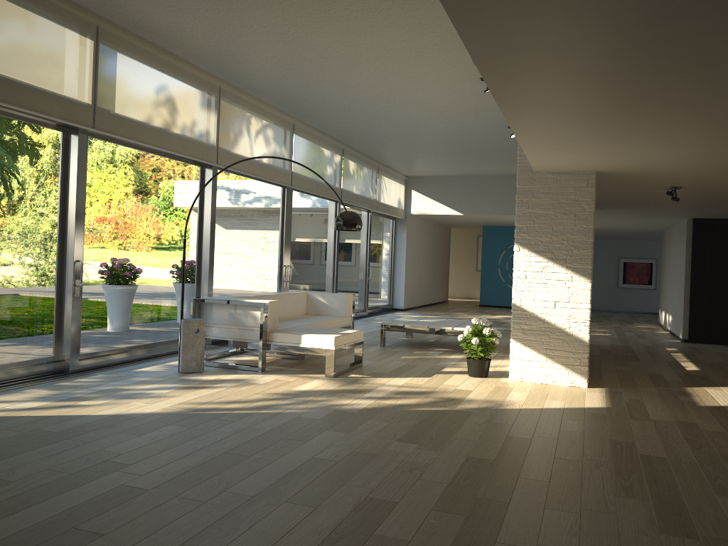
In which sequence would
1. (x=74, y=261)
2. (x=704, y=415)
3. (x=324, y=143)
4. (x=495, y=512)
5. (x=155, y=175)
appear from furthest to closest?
(x=324, y=143), (x=155, y=175), (x=74, y=261), (x=704, y=415), (x=495, y=512)

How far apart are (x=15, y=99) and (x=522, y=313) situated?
178 inches

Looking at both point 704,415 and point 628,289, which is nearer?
point 704,415

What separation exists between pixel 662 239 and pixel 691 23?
39.4ft

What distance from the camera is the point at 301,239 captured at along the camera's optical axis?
9416 millimetres

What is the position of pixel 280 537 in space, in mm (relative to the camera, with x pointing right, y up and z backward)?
(-313, -1023, -2363)

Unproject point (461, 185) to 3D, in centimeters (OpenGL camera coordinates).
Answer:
(213, 174, -1385)

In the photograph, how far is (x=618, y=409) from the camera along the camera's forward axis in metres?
4.84

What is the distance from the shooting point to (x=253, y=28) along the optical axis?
18.0 feet

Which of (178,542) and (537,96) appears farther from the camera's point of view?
(537,96)

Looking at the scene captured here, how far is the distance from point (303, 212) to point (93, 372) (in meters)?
4.56

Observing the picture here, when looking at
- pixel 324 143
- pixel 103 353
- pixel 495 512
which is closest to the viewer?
pixel 495 512

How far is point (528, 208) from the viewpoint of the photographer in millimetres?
5863

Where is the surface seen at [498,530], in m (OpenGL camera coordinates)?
(0.54, -1.06, -2.51)

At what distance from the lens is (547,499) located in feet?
9.41

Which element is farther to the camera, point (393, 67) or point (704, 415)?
point (393, 67)

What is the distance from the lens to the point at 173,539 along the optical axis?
90.9 inches

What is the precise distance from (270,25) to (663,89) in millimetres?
3444

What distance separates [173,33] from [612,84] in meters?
4.12

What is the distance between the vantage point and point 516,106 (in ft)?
11.6

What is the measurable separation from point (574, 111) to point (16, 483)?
11.2ft

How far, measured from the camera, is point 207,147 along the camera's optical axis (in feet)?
22.7

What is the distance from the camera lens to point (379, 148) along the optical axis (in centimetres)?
1091
